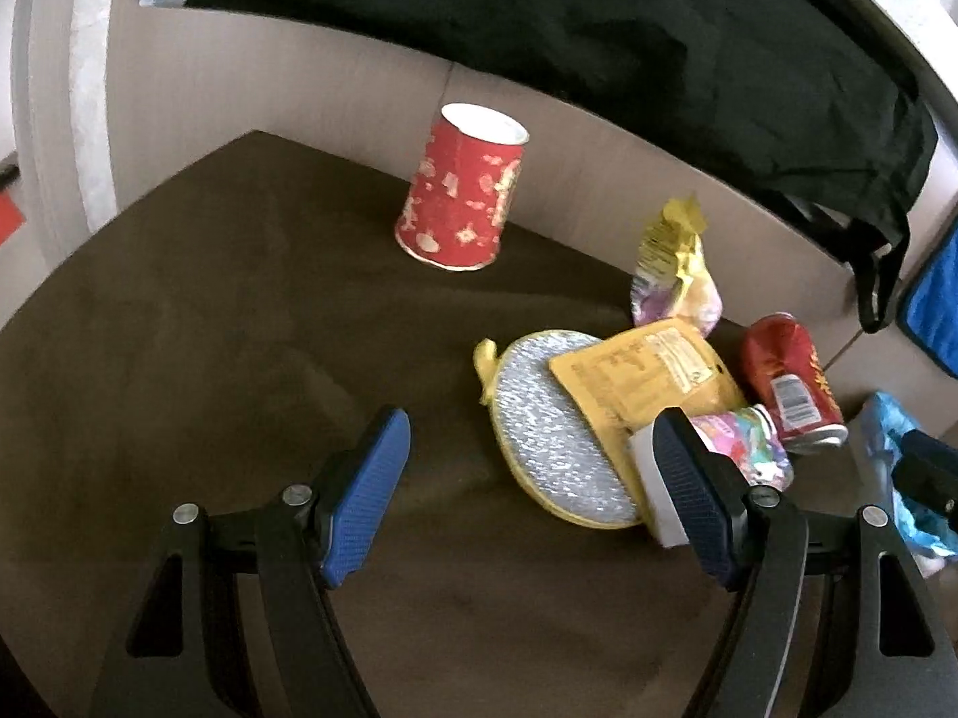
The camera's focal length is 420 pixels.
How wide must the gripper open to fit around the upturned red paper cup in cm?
Looks like 5.6 centimetres.

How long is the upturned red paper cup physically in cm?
Roughly 9.7 centimetres.

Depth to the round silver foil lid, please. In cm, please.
The round silver foil lid sits about 16.5 centimetres away.

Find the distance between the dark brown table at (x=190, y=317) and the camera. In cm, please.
I'd estimate 14.6 centimetres.

